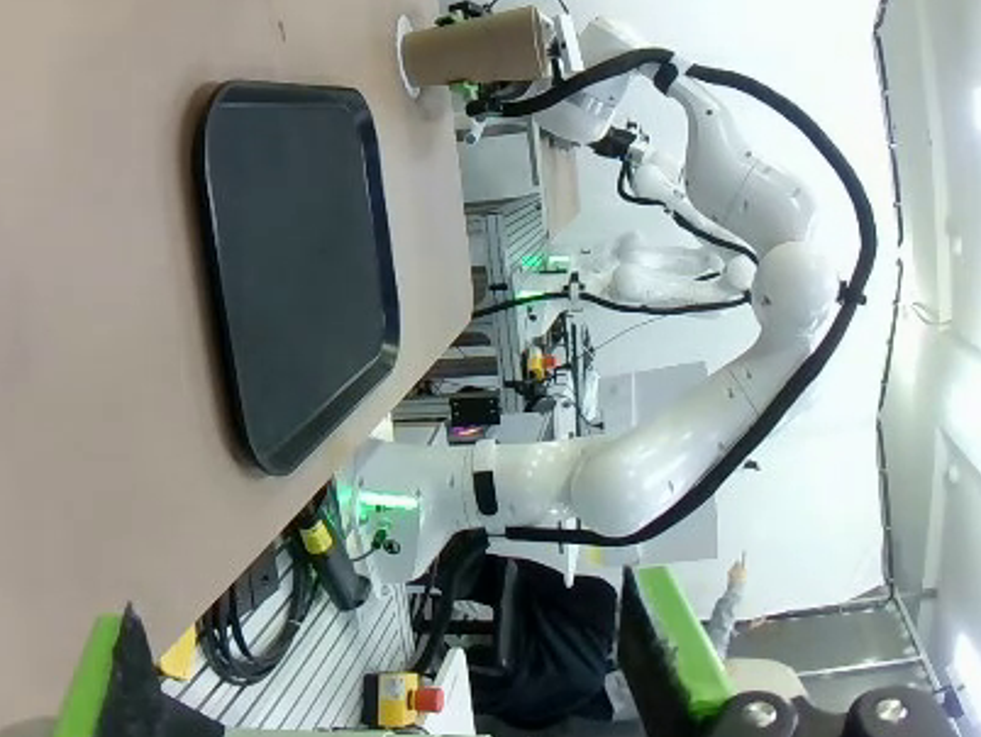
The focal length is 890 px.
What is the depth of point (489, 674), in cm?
302.9
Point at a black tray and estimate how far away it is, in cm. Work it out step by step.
Location: (298, 255)
Endpoints: (277, 85), (322, 438)
Apparent size = √((322 - 277)² + (438 - 85)²) = 356 px
Actual size ≈ 26.0 cm
Distance from the camera = focal length · actual size / apparent size = 890 · 26.0 / 356 = 65.0 cm
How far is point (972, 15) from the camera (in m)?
2.893
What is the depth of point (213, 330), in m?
0.528
